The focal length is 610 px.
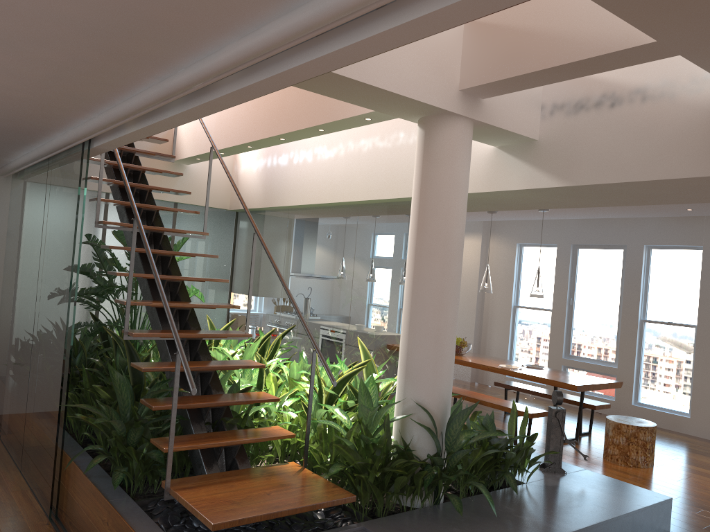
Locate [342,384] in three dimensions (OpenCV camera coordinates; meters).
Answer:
(-0.08, 0.83, 4.30)

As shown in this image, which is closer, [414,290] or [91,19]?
[91,19]

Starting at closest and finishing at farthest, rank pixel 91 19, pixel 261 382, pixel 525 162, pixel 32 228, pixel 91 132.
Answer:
pixel 91 19, pixel 91 132, pixel 525 162, pixel 261 382, pixel 32 228

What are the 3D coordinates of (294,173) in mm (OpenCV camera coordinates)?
(-613, -935, 6209)

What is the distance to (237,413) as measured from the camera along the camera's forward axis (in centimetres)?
380

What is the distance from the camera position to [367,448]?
135 inches

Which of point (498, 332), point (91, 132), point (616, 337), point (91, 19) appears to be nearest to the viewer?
point (91, 19)

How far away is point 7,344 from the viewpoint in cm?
543

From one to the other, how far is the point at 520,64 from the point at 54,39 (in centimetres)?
215

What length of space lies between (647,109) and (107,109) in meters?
2.86

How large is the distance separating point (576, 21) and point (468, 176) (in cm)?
101

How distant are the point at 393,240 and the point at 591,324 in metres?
4.83

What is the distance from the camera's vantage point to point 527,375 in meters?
6.63

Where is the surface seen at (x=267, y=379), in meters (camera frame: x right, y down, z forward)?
(-0.69, 0.90, 4.84)

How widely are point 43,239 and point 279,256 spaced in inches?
103

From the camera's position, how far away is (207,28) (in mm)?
1897

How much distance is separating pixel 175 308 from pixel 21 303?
1.78 meters

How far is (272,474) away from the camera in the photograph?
3252mm

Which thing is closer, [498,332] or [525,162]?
[525,162]

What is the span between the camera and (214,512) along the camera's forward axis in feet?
8.84

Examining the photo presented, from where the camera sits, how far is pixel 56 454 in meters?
3.73

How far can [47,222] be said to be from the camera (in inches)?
171
